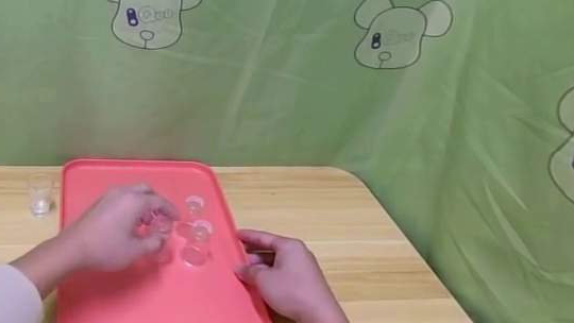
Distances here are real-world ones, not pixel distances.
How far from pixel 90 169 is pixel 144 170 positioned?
7.7 cm

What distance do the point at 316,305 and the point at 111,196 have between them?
0.718ft

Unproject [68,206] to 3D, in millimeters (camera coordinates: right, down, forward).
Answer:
(-269, 72, 633)

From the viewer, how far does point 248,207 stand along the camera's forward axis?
2.484ft

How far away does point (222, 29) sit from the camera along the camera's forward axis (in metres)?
0.625

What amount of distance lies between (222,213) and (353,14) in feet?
1.070

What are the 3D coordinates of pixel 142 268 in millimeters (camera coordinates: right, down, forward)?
(-162, 139, 606)

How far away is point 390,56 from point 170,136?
1.035 ft

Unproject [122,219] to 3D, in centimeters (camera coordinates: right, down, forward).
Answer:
(-15.6, 6.7, 50.5)

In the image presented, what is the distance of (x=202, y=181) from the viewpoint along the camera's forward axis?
0.741 meters

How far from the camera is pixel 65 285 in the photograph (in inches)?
21.62

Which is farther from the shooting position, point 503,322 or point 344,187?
point 344,187

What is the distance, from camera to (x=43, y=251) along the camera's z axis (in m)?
0.450

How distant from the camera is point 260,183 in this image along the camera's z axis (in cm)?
80.6

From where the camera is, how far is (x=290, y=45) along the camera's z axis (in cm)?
67.7

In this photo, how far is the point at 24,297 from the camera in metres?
0.388

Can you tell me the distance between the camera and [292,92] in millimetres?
741

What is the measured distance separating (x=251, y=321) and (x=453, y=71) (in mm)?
411

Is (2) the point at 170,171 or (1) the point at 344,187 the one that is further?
(1) the point at 344,187

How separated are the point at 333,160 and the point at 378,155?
6.3 centimetres
